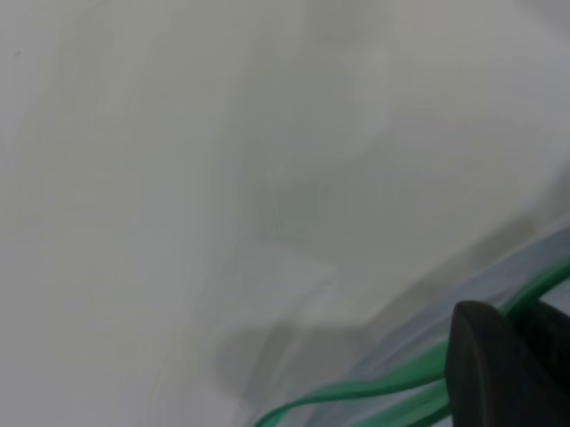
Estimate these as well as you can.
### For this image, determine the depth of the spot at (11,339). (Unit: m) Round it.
approximately 0.22 m

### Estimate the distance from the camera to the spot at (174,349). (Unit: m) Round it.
approximately 0.22 m

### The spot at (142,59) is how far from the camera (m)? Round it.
approximately 0.24 m

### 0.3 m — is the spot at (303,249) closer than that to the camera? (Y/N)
Y

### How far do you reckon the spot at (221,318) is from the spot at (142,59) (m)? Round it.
approximately 0.12 m

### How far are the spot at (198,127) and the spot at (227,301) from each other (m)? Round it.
approximately 0.08 m

